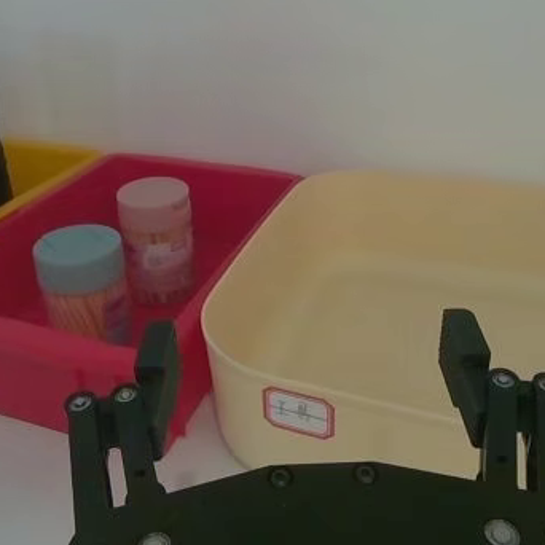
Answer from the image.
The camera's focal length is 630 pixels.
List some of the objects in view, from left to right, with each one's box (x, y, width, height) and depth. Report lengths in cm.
- jar with blue lid: [33, 225, 98, 119]; 34.4 cm
- jar with pink lid: [116, 177, 77, 127]; 40.8 cm

